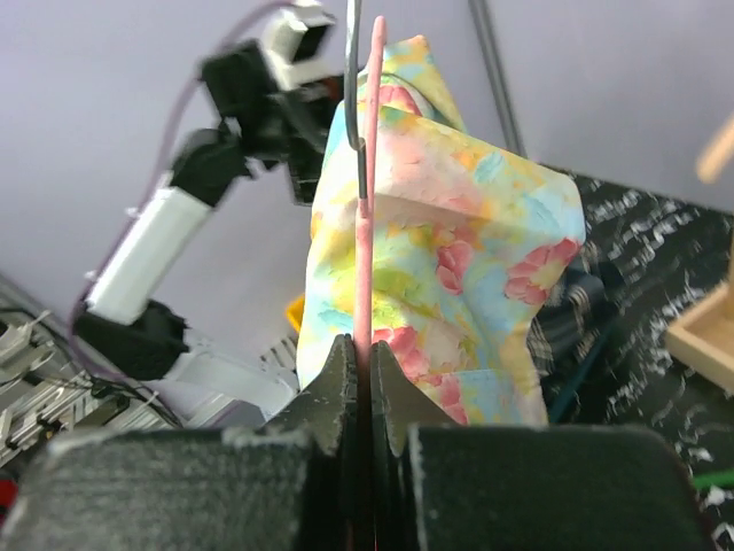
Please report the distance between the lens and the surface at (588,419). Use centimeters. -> 63.2 centimetres
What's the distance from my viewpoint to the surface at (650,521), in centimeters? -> 3.0 centimetres
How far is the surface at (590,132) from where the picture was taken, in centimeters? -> 91.7 centimetres
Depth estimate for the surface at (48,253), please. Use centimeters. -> 74.9 centimetres
